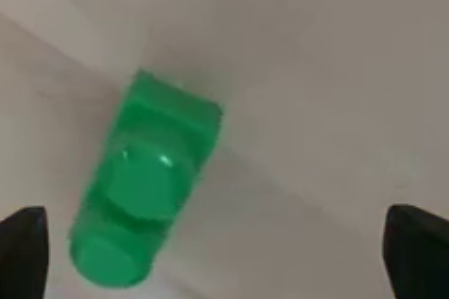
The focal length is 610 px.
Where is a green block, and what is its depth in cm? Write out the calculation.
Pixel: (163, 135)
Opposite edges: (97, 283), (182, 92)
Apparent span = sqrt((182 - 97)**2 + (283 - 92)**2) = 209 px
Actual span ~ 6.6 cm
Depth = focal length * actual span / apparent span = 610 * 6.6 / 209 = 19.3 cm
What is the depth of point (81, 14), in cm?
19.1
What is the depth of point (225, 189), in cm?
21.1
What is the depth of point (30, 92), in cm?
20.8
